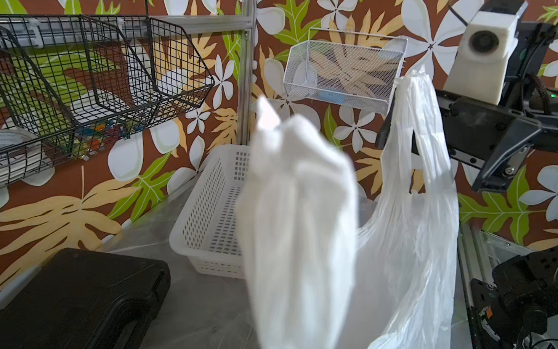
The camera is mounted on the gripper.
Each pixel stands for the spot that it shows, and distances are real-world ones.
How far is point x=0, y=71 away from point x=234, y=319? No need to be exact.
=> I'd say 47 cm.
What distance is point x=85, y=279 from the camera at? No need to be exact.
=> 43 cm, roughly.
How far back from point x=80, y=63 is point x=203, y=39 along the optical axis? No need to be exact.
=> Point x=203, y=39 is 22 cm farther back.
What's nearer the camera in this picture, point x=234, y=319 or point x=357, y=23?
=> It looks like point x=234, y=319 is nearer.
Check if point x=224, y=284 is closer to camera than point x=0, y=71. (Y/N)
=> N
